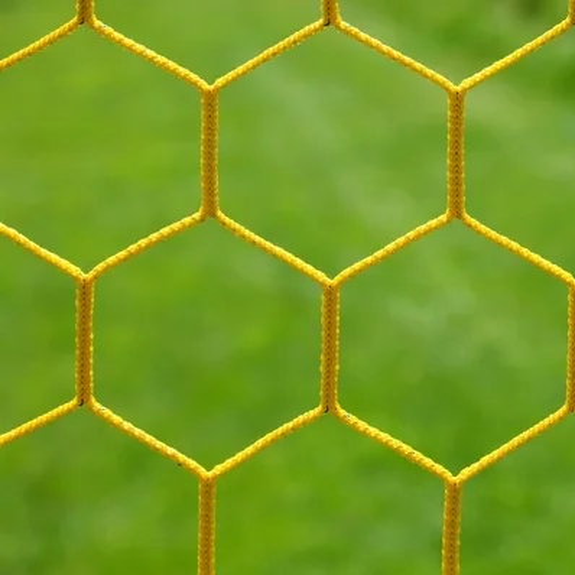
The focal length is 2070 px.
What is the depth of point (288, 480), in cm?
133.4
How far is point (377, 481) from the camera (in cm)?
134.1
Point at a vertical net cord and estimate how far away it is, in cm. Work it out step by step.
Pixel: (84, 341)
Edge pixels: (84, 276), (84, 405)
Span in pixels = 405 - 276 = 129 px
Real span ≈ 6.3 cm
Distance from the camera = focal length × real span / span in pixels = 2070 × 6.3 / 129 = 101.1 cm
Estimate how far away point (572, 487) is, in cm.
134.1
